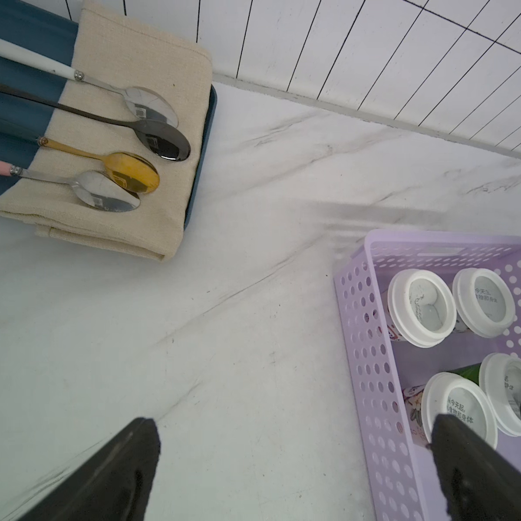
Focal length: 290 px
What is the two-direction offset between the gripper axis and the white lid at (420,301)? Right by 13.8 cm; down by 8.0 cm.
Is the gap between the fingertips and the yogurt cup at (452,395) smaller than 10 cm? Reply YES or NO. NO.
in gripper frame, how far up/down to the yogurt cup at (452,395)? Down by 13.0 cm.
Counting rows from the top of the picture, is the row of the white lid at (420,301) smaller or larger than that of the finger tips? Smaller.
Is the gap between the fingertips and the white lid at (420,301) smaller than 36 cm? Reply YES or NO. YES.
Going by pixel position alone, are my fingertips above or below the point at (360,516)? Above.
